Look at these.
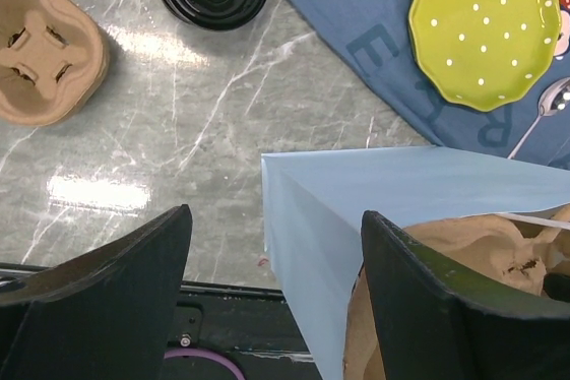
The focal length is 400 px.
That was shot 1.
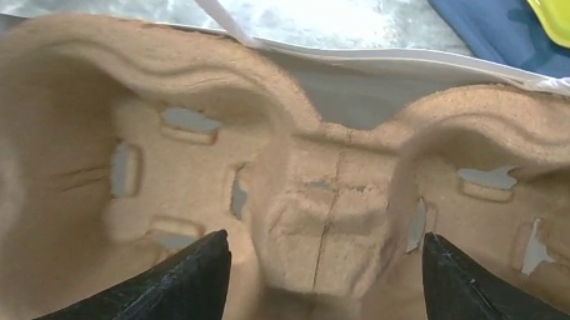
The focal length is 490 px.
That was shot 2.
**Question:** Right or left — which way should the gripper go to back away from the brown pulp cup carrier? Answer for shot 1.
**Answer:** right

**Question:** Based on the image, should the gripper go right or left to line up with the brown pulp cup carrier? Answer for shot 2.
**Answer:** left

